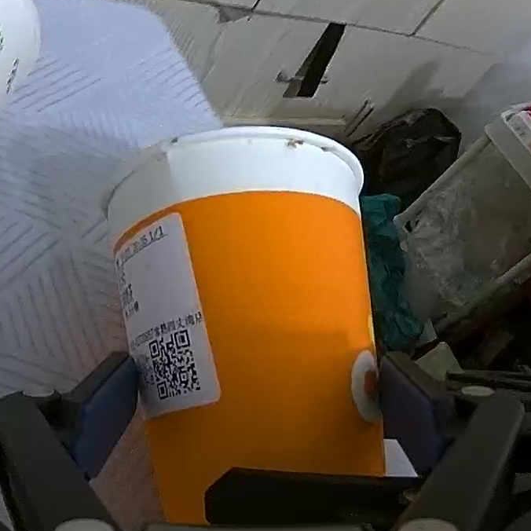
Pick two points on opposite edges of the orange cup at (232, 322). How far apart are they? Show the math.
Physical size ~ 6.5 cm
Edges: (128, 340), (369, 299)
Size in the image = sqrt((369 - 128)**2 + (340 - 299)**2) = 244 px
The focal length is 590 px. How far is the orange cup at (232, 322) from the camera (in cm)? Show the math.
Distance from the camera = focal length * physical size / size in the image = 590 * 6.5 / 244 = 15.7 cm
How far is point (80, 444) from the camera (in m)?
0.10
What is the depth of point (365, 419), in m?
0.14
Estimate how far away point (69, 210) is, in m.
0.23
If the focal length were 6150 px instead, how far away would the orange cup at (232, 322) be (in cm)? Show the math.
Distance from the camera = focal length * physical size / size in the image = 6150 * 6.5 / 244 = 163.8 cm
